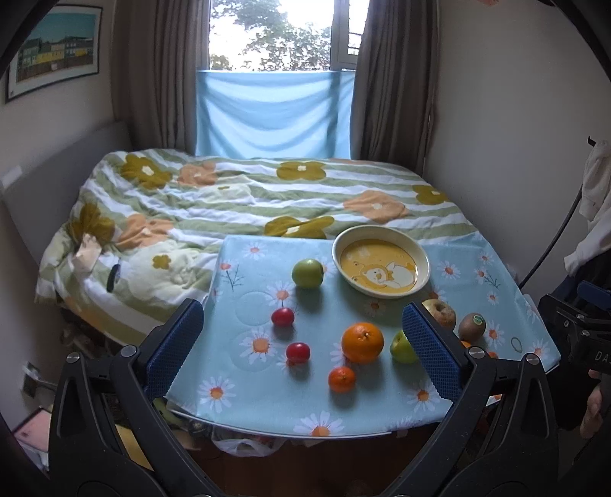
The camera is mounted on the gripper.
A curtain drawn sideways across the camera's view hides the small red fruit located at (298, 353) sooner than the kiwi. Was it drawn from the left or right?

left

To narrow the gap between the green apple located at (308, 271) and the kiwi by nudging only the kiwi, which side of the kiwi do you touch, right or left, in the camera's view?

right

